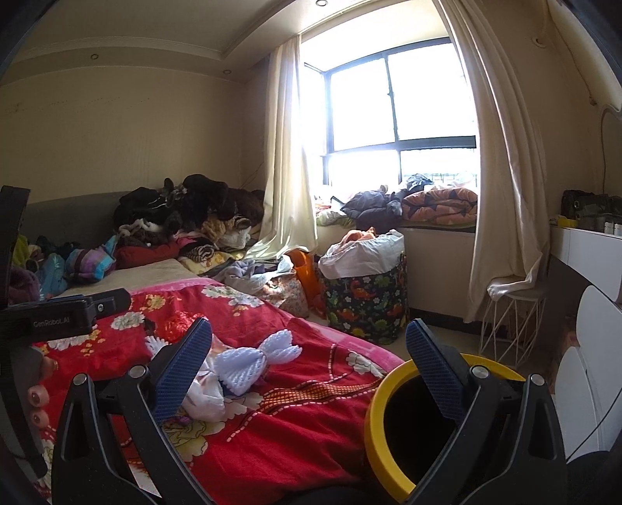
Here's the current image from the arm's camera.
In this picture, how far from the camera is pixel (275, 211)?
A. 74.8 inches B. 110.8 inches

A

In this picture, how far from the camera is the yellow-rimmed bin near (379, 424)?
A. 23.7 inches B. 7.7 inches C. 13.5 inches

B

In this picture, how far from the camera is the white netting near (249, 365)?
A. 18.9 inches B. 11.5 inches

B

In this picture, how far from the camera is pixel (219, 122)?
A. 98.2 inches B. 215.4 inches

A

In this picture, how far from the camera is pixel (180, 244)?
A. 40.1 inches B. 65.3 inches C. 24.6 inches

B

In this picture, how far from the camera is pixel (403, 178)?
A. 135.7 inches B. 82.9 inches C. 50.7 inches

B

